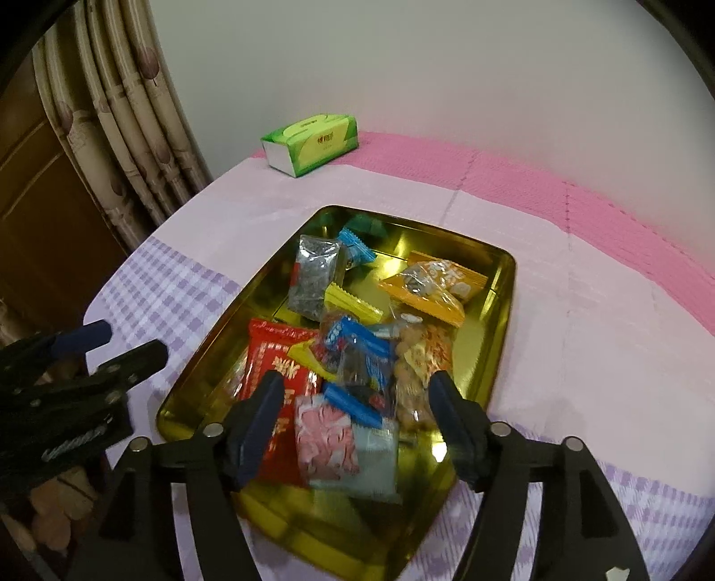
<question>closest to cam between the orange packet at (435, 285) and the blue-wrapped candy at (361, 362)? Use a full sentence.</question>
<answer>Between the orange packet at (435, 285) and the blue-wrapped candy at (361, 362), the one that comes first in depth is the blue-wrapped candy.</answer>
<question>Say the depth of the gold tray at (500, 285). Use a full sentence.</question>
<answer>The z-distance from the camera to the gold tray at (500, 285) is 0.205 m.</answer>
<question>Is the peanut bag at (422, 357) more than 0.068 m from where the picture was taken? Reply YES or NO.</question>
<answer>YES.</answer>
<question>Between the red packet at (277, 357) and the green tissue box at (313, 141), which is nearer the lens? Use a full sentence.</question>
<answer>In the comparison between the green tissue box at (313, 141) and the red packet at (277, 357), the closer to the camera is the red packet.</answer>
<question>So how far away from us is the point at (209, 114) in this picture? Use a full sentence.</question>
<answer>The camera sees the point at (209, 114) at a depth of 0.645 m.</answer>
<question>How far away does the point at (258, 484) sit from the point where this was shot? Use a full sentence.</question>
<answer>The camera sees the point at (258, 484) at a depth of 0.154 m.</answer>
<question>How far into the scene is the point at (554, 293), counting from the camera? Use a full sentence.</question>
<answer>Seen from the camera, the point at (554, 293) lies at a depth of 0.215 m.</answer>
